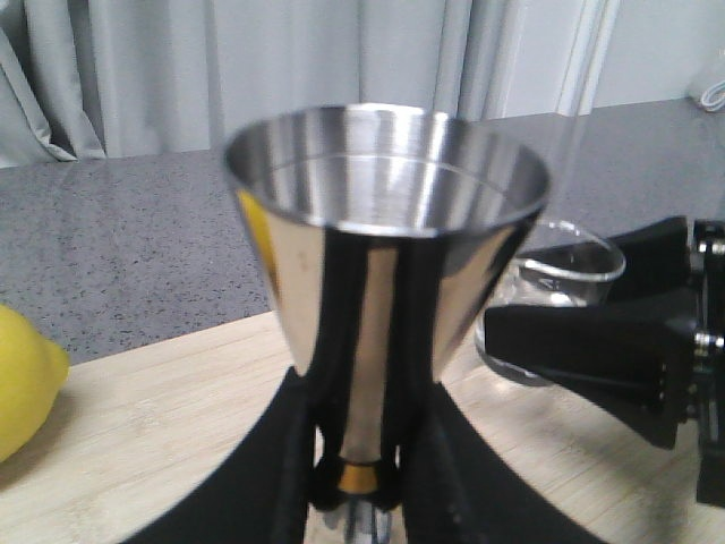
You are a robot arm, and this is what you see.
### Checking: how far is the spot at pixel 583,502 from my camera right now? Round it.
0.22m.

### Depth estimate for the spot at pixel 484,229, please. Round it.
0.06m.

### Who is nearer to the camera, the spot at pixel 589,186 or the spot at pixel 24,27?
The spot at pixel 24,27.

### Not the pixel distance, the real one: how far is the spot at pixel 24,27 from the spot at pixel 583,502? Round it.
0.51m.

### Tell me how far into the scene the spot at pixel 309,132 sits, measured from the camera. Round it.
0.10m.

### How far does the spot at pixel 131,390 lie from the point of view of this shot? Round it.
0.25m.

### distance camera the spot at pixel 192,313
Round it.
0.33m.

